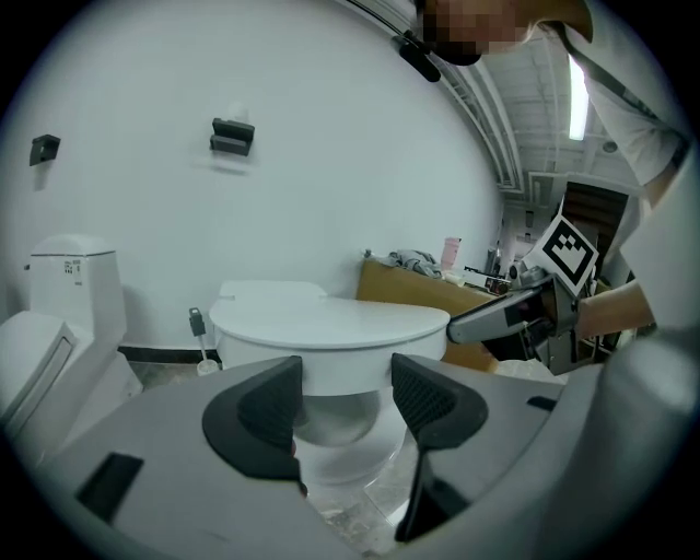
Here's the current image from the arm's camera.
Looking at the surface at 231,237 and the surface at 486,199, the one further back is the surface at 486,199.
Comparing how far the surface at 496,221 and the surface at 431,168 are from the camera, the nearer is the surface at 431,168.
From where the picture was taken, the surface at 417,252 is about 0.8 meters away.
